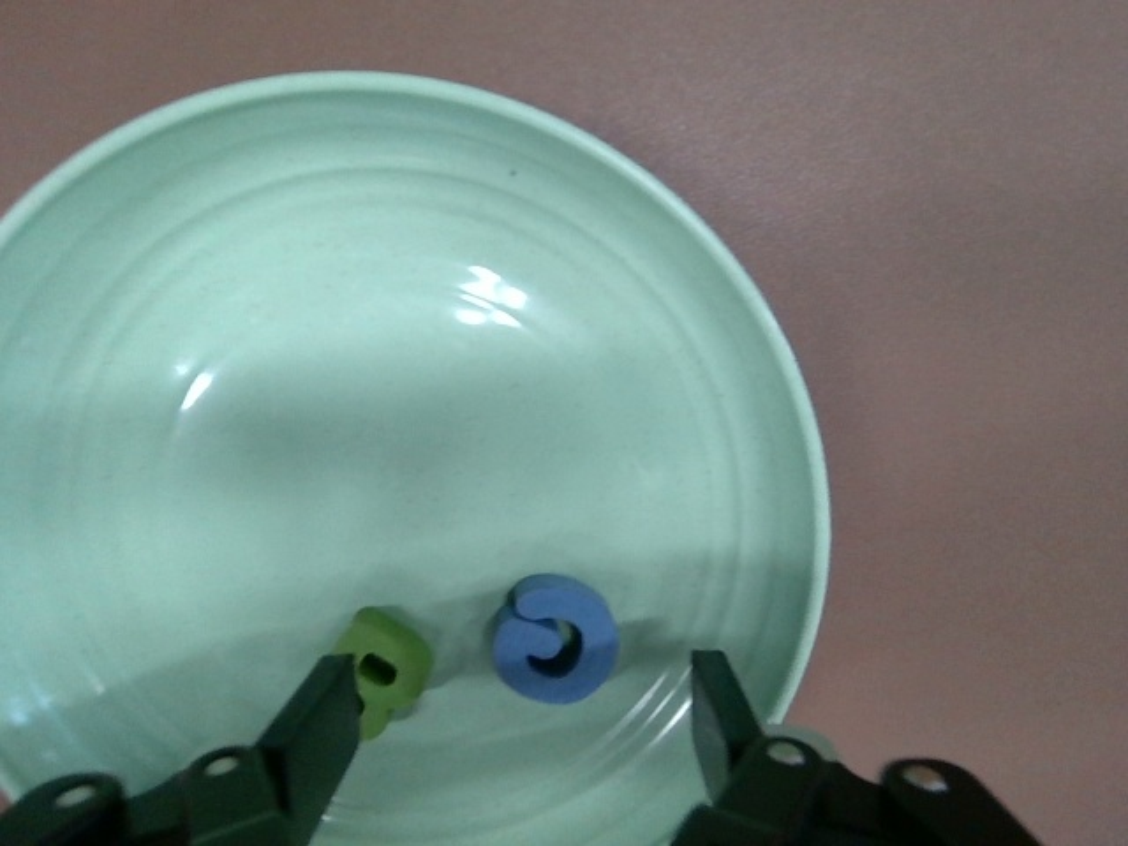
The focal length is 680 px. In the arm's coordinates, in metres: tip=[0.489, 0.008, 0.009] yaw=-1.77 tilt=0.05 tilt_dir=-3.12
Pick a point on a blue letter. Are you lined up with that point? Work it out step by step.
Blue letter: at (556, 642)
Going straight down, the gripper lands at: (523, 665)
Error right in the picture ≈ 0.008 m
Error up in the picture ≈ 0.006 m
Picture right, in the arm's axes = (cos(yaw), sin(yaw)) = (cos(-1.77), sin(-1.77)) = (-0.198, -0.980)
Picture up, in the arm's axes = (-sin(yaw), cos(yaw)) = (0.980, -0.198)
Move = error right × picture right + error up × picture up = 0.008 × (-0.198, -0.980) + 0.006 × (0.980, -0.198) = (0.004, -0.009) m
Goal = tip + move = (0.489, 0.008) + (0.004, -0.009) = (0.493, -0.001) m
Distance to move = √(0.004² + (-0.009)²) = 0.010 m
Lined up (within 0.02 m)? 0.010 < 0.02, so yes
